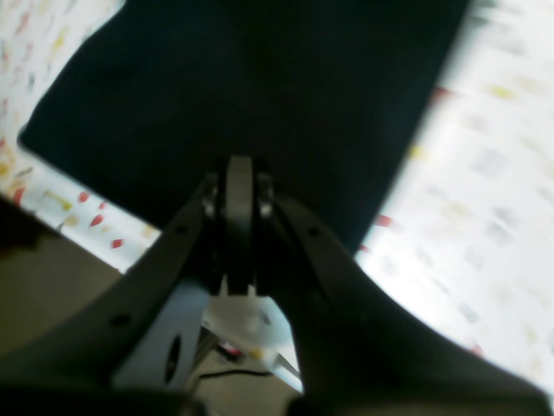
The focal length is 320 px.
Q1. what is distance of the point at (111, 17) to the camera
a) 131 mm
b) 232 mm
A1. b) 232 mm

Q2. Distance from camera to the black cloth at (245, 86): does it exceed 500 mm?
a) No
b) Yes
A2. a) No

Q3. Guess how far the point at (112, 203) is from the lens.
a) 458 mm
b) 888 mm
c) 237 mm
A3. c) 237 mm

Q4. In this picture, how far from the camera is the point at (171, 268)?
a) 19 mm
b) 36 mm
c) 69 mm
d) 132 mm
A4. c) 69 mm

Q5. what is distance of the point at (146, 40) to the camera
a) 122 mm
b) 224 mm
A5. b) 224 mm

